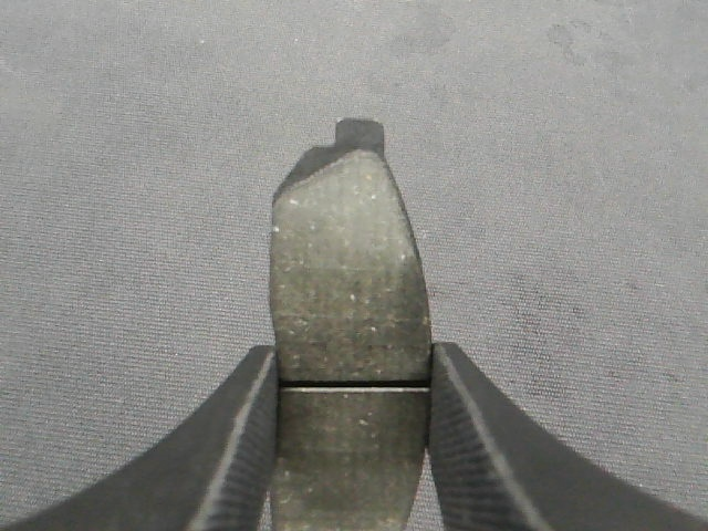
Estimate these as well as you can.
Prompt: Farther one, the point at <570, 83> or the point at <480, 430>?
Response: point at <570, 83>

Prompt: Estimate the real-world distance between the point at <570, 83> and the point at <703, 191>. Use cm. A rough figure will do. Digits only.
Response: 12

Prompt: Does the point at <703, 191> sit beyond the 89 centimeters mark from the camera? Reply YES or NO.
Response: NO.

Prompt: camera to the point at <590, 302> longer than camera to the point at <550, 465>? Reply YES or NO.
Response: YES.

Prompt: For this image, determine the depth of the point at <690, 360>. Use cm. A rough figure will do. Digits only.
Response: 31

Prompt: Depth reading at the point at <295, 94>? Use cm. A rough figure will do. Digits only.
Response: 40

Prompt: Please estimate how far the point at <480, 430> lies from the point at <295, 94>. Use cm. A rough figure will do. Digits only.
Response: 35

